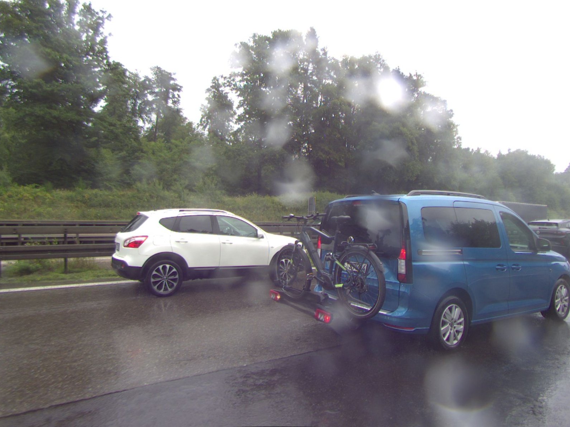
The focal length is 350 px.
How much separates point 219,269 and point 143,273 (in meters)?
1.43

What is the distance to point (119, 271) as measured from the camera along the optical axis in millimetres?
6038

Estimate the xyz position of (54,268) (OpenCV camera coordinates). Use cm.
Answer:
(-567, 130, 850)

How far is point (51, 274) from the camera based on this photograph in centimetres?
796

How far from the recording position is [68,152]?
3943cm

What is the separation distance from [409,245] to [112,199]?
34510 mm

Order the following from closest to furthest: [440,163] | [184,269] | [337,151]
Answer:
[184,269] → [337,151] → [440,163]

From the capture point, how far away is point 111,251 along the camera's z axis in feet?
19.6

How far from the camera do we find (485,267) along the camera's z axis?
4.41m

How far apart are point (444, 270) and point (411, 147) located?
203ft

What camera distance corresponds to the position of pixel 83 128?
36.1 m

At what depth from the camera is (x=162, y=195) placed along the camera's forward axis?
35.9 meters

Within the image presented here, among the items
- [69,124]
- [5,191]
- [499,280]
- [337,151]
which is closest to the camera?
[499,280]

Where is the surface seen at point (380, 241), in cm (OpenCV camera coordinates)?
(99, 28, 368)

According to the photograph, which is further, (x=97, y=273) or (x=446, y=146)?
(x=446, y=146)

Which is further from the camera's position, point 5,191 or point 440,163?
point 440,163

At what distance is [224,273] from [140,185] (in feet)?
103

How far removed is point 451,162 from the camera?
72.7 metres

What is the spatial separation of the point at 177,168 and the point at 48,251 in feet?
128

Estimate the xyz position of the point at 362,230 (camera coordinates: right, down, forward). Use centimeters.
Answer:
(77, 16, 355)

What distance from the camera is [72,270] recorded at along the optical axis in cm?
850

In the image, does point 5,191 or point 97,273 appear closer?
point 97,273

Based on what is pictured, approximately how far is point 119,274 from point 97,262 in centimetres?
49
